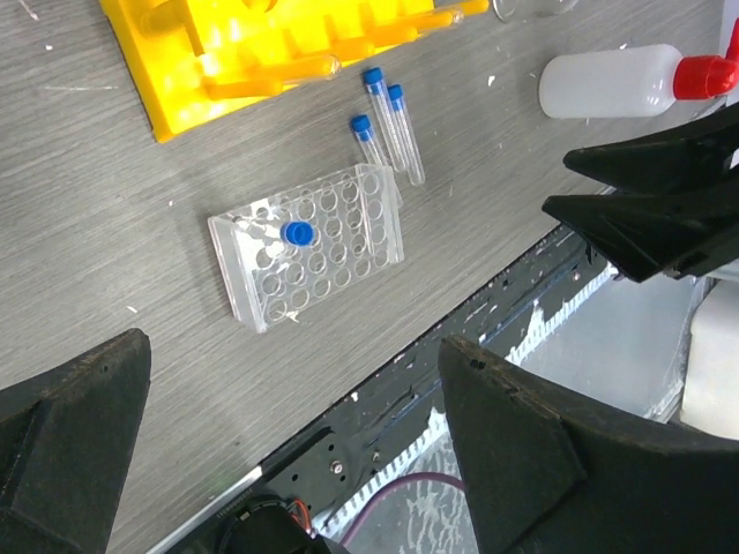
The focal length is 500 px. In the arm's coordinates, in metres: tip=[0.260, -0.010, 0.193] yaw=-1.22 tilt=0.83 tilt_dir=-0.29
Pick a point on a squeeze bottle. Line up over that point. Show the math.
Squeeze bottle: pixel (612, 83)
Spot straight below the gripper: (127, 248)
Offset right in the picture: about 0.412 m
Offset up in the picture: about 0.118 m
Picture right, in the arm's axes = (cos(yaw), sin(yaw)) = (cos(-1.22), sin(-1.22)) = (0.344, -0.939)
Picture up, in the arm's axes = (-sin(yaw), cos(yaw)) = (0.939, 0.344)
Move = offset right * picture right + offset up * picture up = 0.412 * (0.344, -0.939) + 0.118 * (0.939, 0.344) = (0.253, -0.346) m
Target = tip + move = (0.260, -0.010) + (0.253, -0.346) = (0.513, -0.356) m
Length of the move = sqrt(0.253^2 + (-0.346)^2) = 0.429 m
Lined up to begin with (within 0.02 m)? 0.429 >= 0.02, so no
